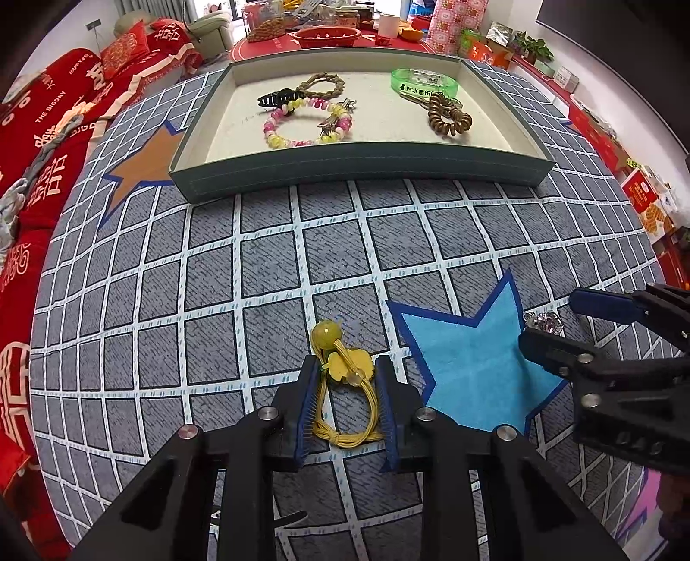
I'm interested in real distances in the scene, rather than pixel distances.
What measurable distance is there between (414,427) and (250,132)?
23.7 centimetres

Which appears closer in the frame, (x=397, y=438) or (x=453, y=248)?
(x=397, y=438)

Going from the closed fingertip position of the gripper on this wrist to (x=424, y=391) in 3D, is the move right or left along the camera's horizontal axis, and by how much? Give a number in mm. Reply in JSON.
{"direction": "right", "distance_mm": 38}

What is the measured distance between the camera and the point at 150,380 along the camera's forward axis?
12.0 cm

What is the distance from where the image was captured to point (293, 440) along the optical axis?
0.227 feet

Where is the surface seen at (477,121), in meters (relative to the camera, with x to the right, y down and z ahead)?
(0.132, -0.178, 0.206)

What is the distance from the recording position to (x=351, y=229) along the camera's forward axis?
15.4cm

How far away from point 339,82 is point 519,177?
19.7cm

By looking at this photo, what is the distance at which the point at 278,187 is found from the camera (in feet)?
0.542

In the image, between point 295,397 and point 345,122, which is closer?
point 295,397

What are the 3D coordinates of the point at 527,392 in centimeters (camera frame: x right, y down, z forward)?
(10.4, 5.6, 12.2)

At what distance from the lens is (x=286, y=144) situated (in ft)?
0.559

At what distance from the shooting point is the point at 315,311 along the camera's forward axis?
13.7cm

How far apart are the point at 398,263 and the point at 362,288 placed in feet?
0.084

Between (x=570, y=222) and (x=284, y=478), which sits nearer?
(x=284, y=478)

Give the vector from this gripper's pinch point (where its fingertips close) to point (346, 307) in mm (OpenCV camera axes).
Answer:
(0, -29, 8)

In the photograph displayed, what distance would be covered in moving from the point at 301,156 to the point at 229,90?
19.3 centimetres

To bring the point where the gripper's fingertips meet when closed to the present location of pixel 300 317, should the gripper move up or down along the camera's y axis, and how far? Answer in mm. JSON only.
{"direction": "up", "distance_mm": 23}

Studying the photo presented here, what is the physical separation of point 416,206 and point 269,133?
127mm

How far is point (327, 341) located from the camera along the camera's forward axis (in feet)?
0.382

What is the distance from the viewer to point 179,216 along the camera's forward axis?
0.519 ft

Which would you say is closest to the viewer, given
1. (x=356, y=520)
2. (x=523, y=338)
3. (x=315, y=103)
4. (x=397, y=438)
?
(x=397, y=438)

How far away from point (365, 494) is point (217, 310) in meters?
0.125

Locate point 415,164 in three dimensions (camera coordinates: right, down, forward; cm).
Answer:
(4.4, -8.6, 15.6)

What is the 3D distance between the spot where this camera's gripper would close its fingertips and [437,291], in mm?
63

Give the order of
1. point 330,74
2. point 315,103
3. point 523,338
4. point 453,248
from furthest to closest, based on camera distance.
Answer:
point 330,74, point 315,103, point 453,248, point 523,338

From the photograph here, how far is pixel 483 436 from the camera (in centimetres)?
6.8
